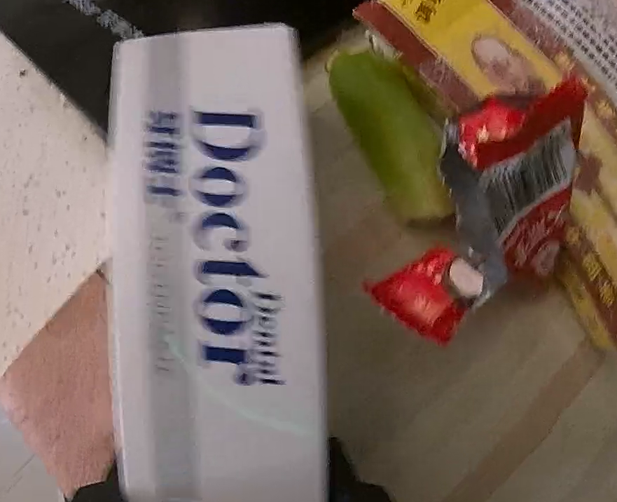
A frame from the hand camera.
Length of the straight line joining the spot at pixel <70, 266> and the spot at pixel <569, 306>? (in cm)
17.8cm
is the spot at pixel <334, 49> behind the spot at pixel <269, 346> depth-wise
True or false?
true
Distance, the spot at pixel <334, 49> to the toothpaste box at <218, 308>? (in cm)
11.3cm
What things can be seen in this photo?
A white box with blue lettering, a green vegetable-like object, a torn red and silver wrapper, and yellow and brown packaging are in view.
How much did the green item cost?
Can't tell from the photo.
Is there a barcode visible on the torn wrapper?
Yes, a barcode is visible on it.
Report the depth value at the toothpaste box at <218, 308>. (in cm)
8.8cm
